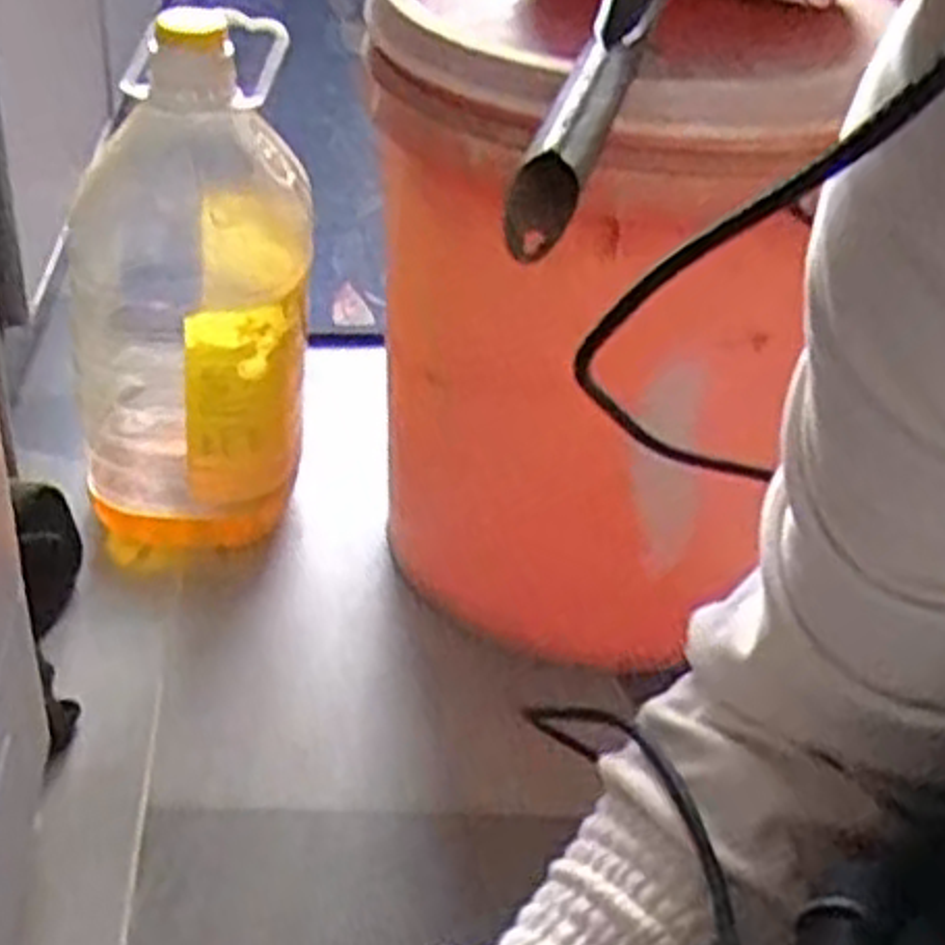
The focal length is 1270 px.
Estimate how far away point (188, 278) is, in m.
0.737
